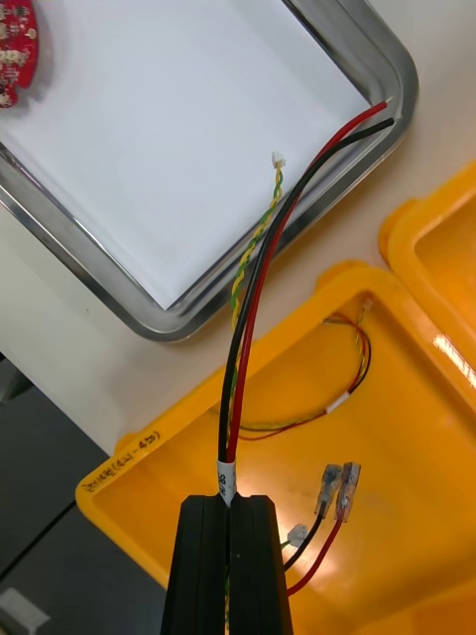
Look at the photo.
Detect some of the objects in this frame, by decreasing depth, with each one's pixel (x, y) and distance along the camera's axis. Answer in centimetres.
- yellow plastic bin: [407, 546], 36.2 cm
- white paper sheet: [158, 124], 28.4 cm
- yellow plastic bin: [429, 244], 28.1 cm
- metal tray: [349, 32], 23.4 cm

